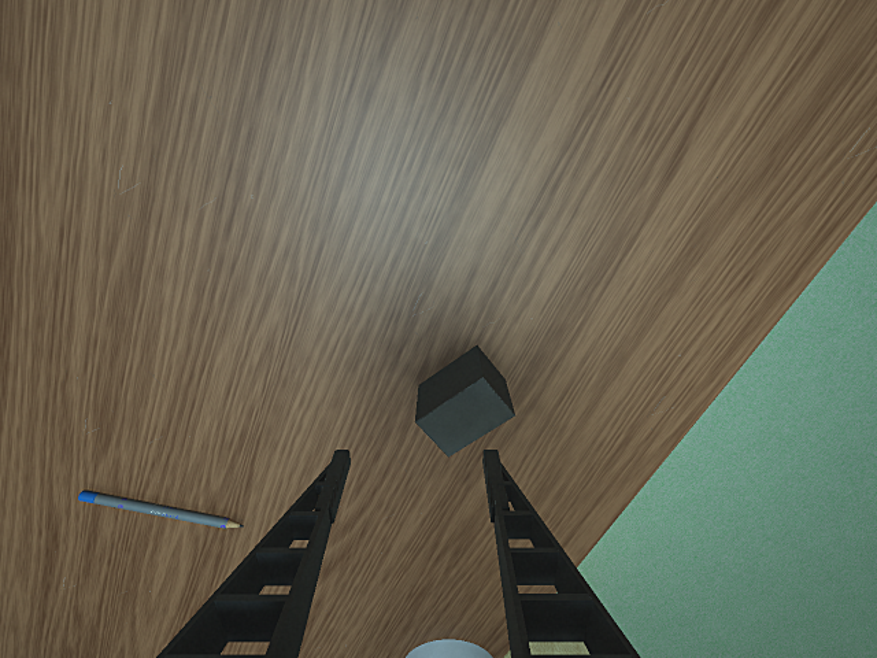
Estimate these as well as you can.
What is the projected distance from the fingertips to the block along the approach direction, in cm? 6.0 centimeters
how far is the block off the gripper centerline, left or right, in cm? 2.3 centimeters to the right
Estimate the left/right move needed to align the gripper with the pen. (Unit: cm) 20.5 centimeters to the left
